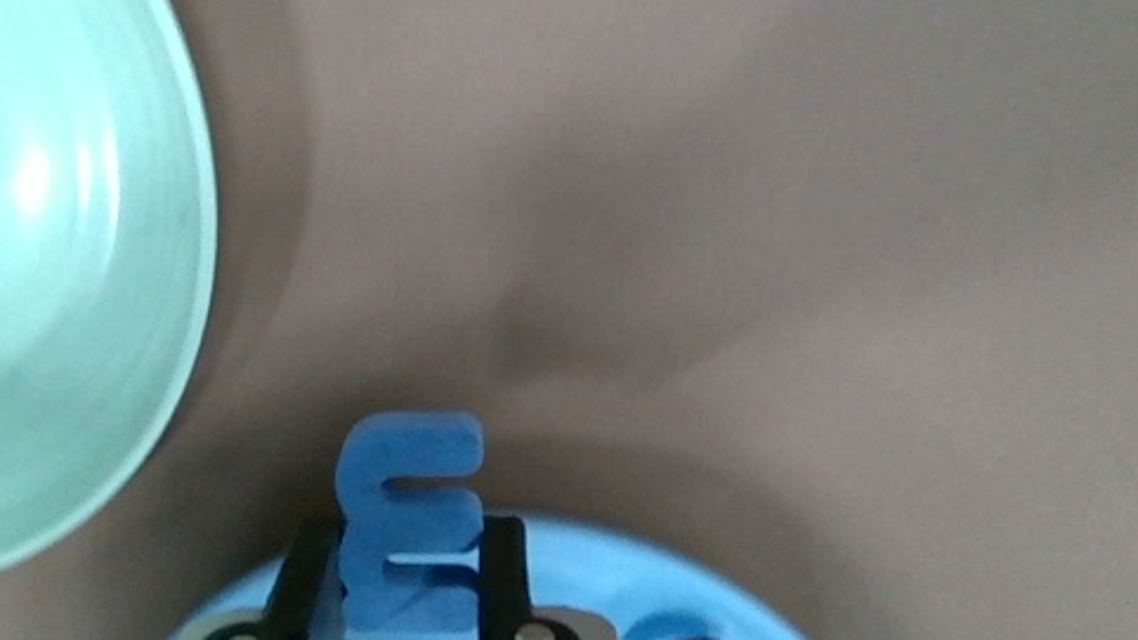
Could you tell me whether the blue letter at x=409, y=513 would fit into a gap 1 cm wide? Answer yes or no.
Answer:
no
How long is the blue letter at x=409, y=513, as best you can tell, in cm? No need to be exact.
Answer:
The estimate for the length of the blue letter at x=409, y=513 is 4 cm.
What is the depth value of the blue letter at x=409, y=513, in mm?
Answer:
The camera sees the blue letter at x=409, y=513 at a depth of 148 mm.
